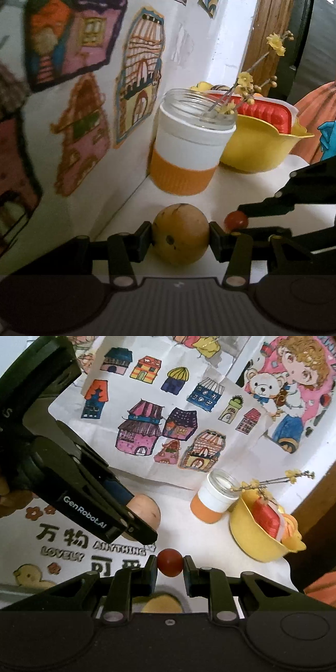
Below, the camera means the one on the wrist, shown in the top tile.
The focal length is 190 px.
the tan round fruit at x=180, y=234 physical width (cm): 4.2
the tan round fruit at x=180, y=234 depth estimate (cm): 13.0
